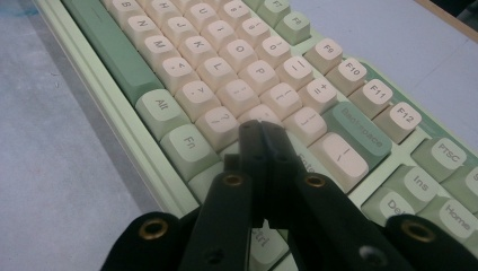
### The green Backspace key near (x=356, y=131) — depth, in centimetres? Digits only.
12.2

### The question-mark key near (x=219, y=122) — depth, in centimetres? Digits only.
11.3

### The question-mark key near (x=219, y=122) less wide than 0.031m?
yes

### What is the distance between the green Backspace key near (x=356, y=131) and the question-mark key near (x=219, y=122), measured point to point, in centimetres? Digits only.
6.9

